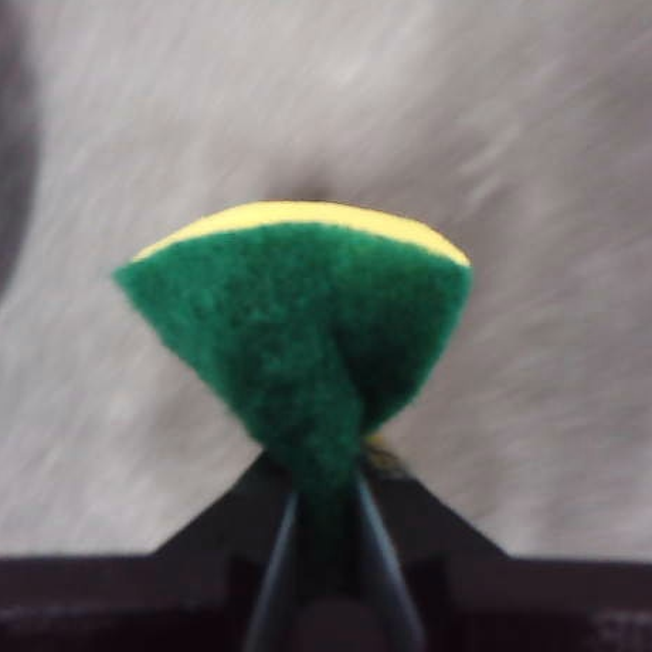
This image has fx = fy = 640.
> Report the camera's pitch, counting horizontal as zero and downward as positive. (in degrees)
86°
